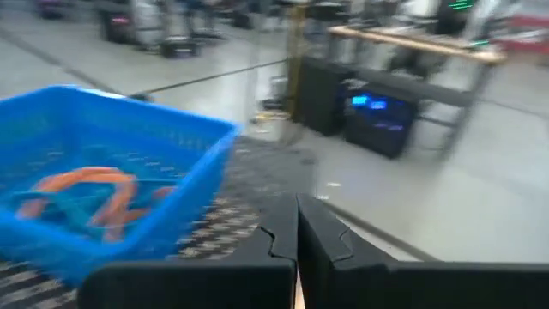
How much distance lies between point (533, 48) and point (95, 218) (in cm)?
592.0

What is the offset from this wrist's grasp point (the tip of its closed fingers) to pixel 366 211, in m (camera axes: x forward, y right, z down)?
(1.561, 0.556, 0.315)

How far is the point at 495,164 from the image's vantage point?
7.466 feet

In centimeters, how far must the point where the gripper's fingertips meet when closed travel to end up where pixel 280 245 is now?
4.5

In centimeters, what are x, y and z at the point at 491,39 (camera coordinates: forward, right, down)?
(229.9, 182.7, -97.8)

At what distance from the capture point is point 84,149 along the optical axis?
229 millimetres

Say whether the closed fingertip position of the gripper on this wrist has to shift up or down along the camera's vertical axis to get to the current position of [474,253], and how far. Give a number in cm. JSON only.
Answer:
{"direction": "down", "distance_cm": 50.4}

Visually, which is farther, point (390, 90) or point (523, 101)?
point (523, 101)

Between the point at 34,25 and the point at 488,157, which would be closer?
the point at 488,157

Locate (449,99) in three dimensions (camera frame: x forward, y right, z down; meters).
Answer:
(2.085, 1.335, -0.424)

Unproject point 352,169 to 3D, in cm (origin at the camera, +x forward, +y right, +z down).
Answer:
(203.0, 58.1, 9.8)

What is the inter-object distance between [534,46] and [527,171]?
3211mm

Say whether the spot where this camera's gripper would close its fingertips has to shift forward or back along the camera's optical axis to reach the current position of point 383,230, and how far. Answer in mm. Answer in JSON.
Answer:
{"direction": "forward", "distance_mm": 1444}

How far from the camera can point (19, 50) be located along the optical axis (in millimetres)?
3503

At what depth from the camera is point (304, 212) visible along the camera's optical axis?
0.283 feet

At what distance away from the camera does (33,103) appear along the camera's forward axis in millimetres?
196

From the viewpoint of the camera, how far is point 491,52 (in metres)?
2.021

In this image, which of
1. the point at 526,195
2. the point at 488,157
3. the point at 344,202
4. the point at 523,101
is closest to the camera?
the point at 344,202

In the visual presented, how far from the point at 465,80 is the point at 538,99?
6.125ft

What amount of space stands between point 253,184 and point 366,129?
2.173 metres

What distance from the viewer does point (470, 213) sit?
174.2 cm

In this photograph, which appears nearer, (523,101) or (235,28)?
(523,101)

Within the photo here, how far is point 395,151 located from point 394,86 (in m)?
0.503

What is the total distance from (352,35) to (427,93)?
31.75 inches

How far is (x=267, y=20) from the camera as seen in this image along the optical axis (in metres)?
4.932

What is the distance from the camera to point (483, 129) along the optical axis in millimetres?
2856

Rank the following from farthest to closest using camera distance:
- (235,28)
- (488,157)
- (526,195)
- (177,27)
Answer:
1. (235,28)
2. (177,27)
3. (488,157)
4. (526,195)
